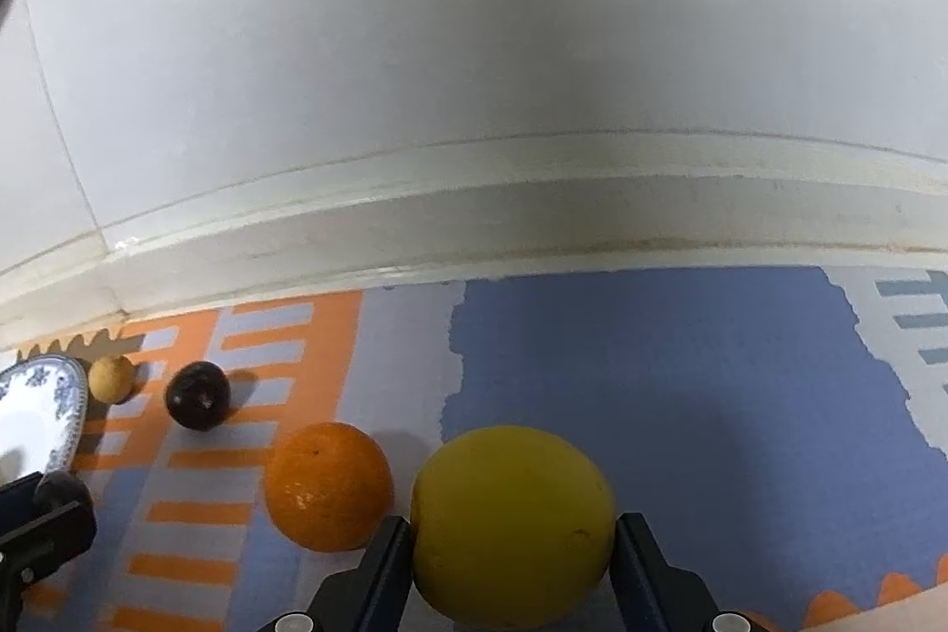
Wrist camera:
A gripper closing on the large yellow fruit needs an opening of about 42 millimeters.
By my estimate, the orange is 136 millimeters from the camera.
The direct distance between the large yellow fruit at [512, 523] and the orange at [329, 496] works out to 64 millimeters.
